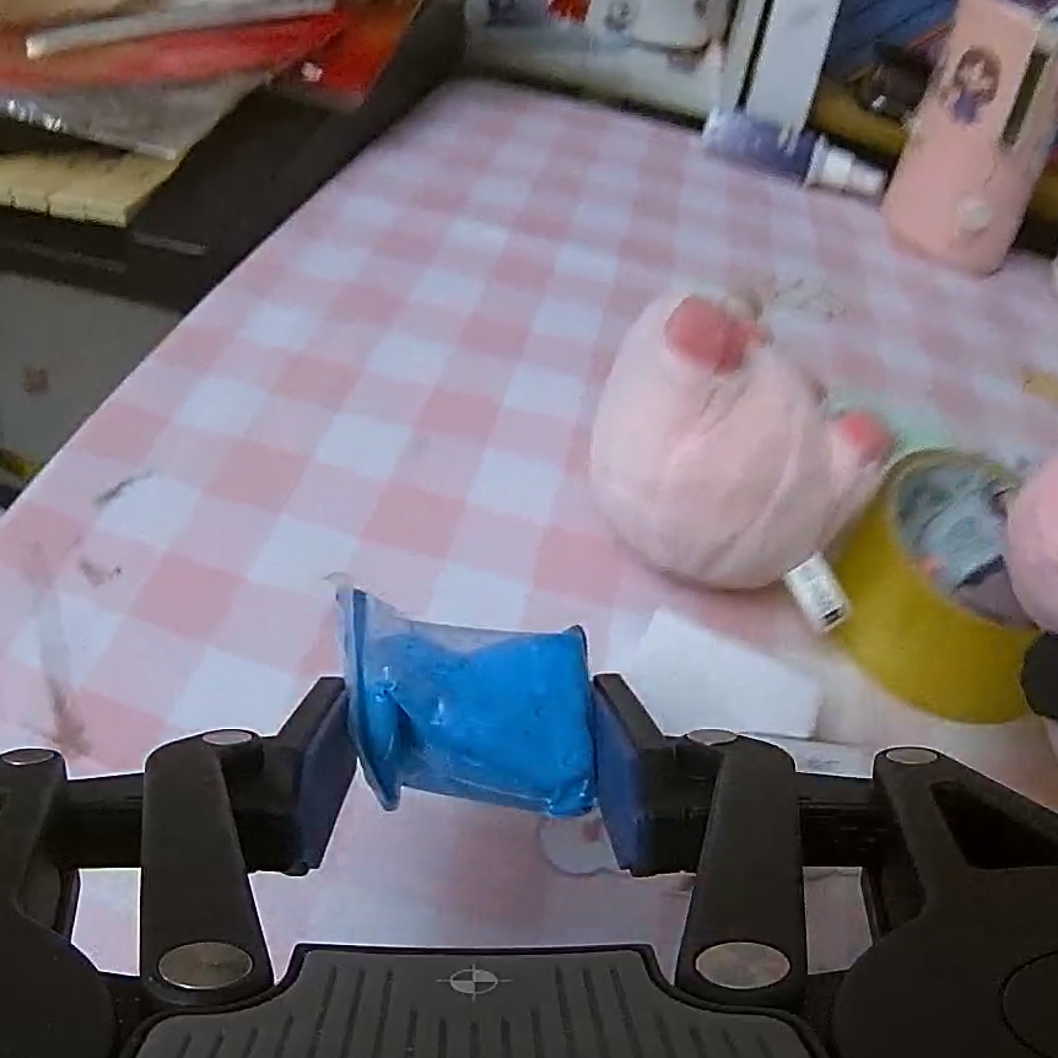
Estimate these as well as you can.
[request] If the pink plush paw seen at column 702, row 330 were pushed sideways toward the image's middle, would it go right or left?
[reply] Left.
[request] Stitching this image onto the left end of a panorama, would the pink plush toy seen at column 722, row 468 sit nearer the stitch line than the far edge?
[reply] Yes.
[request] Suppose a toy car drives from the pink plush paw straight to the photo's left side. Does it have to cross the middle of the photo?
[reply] Yes.
